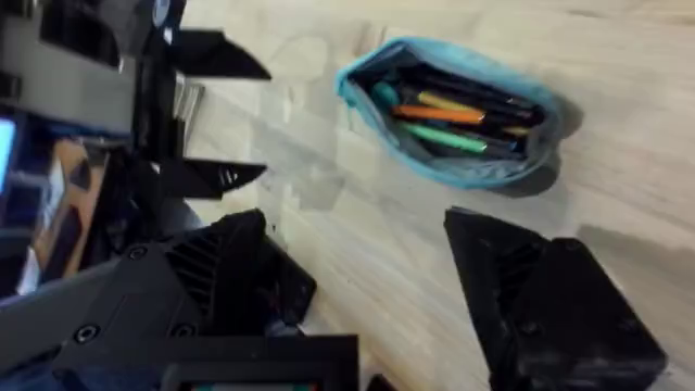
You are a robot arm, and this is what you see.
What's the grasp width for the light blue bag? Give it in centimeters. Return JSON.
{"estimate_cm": 10.3}
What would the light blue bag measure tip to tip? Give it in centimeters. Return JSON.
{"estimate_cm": 19.1}
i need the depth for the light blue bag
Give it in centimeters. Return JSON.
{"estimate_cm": 32.4}
